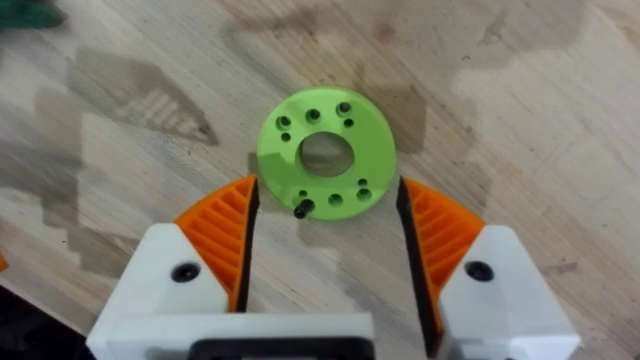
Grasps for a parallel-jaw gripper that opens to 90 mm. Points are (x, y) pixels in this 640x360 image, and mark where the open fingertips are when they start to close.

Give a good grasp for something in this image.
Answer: [[246, 134], [323, 151]]

